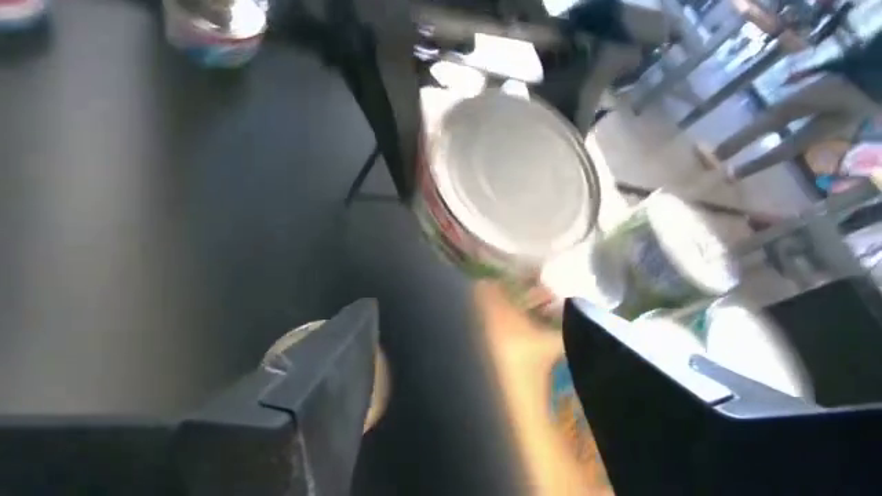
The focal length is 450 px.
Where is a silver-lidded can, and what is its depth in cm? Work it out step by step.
Pixel: (678, 261)
Endpoints: (655, 193), (681, 306)
Span in pixels = √((681 - 655)² + (306 - 193)²) = 116 px
Physical span ≈ 8.2 cm
Distance = focal length × physical span / span in pixels = 450 × 8.2 / 116 = 31.8 cm
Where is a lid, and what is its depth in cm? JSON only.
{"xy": [513, 170], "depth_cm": 18.7}
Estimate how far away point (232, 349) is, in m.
0.328
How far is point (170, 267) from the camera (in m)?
0.334
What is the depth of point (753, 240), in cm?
273.3
